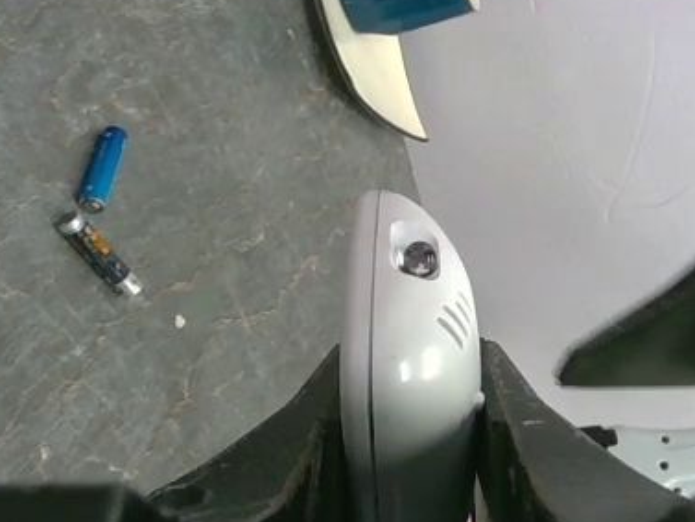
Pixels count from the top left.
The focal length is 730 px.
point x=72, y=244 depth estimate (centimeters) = 29
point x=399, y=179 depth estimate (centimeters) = 72
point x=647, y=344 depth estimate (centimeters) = 22
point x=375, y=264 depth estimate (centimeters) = 10
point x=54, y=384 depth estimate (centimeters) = 27
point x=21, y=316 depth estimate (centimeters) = 27
